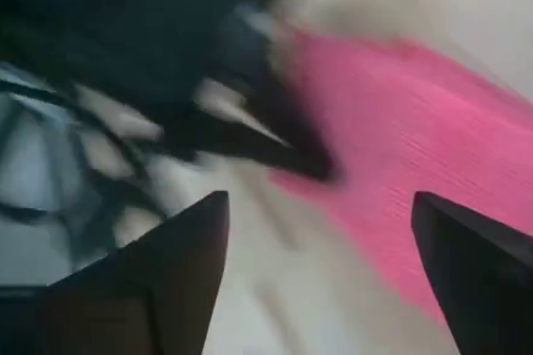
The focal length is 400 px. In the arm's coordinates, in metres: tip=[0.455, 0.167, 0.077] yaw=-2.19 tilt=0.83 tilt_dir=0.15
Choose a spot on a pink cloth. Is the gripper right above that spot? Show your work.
Pink cloth: at (466, 173)
Spot straight below the gripper: (422, 209)
Offset right in the image ≈ 0.020 m
Offset up in the image ≈ 0.015 m
Image right, in the arm's axes = (cos(yaw), sin(yaw)) = (cos(-2.19), sin(-2.19)) = (-0.580, -0.814)
Image up, in the arm's axes = (-sin(yaw), cos(yaw)) = (0.814, -0.580)
Move = offset right · image right + offset up · image up = 0.020 · (-0.580, -0.814) + 0.015 · (0.814, -0.580) = (0.001, -0.025) m
New position = tip + move = (0.455, 0.167) + (0.001, -0.025) = (0.456, 0.142) m
Distance to move = √(0.001² + (-0.025)²) = 0.025 m
Lined up (within 0.02 m)? 0.025 ≥ 0.02, so no
